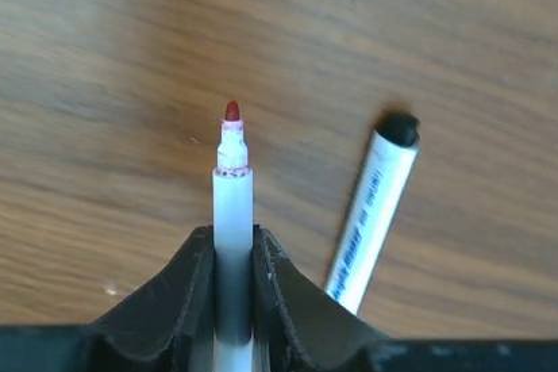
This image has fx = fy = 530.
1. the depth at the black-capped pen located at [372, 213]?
Roughly 17.2 cm from the viewpoint.
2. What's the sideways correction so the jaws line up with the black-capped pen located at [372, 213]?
Should be 4.5 cm to the right.
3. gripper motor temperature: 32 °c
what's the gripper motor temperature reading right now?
the gripper motor is at 32 °c.
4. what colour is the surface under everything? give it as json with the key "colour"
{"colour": "brown"}
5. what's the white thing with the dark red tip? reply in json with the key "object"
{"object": "marker pen"}
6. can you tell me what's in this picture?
a black gripper is holding an uncapped white marker with a red tip over a brown wooden surface, with another white marker with a black end lying to the right.
